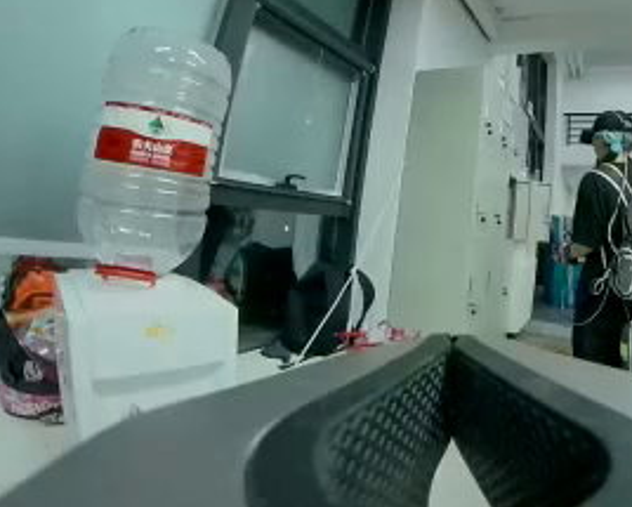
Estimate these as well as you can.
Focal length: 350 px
Which has more distance from the camera: the spot at 413,86 or the dispenser @ 145,345?
1: the dispenser @ 145,345
2: the spot at 413,86
2
Is the spot at 187,20 at a shallower depth than the spot at 112,187?
1: Yes
2: No
2
Range to the spot at 253,119?
1: 0.92 m
2: 1.48 m
2
Say the depth of the spot at 489,406.
1: 0.09 m
2: 0.06 m
1
Depth of the spot at 416,189 from the viewer?
1: 2.39 m
2: 1.67 m
3: 1.16 m
2
Say whether the spot at 406,43 is located less than 1.3 m from the camera that shot this.
1: No
2: Yes
1
how far the dispenser @ 145,345 from the spot at 187,20
1: 1.63 m
2: 0.80 m
3: 1.14 m
3
If you measured straight from the spot at 413,86 to the spot at 489,406 with a ruler, what would you get?
1: 1.21 m
2: 0.51 m
3: 0.79 m
4: 1.87 m
4
